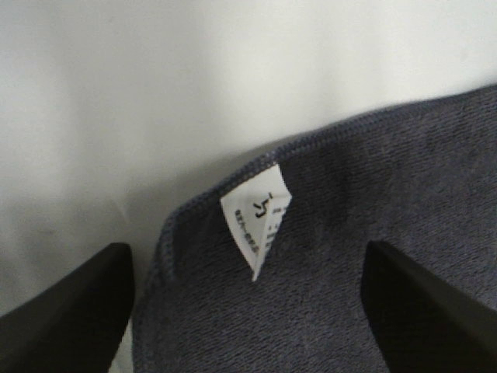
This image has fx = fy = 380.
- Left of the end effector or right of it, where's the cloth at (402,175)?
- right
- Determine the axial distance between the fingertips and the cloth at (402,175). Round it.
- approx. 3 centimetres
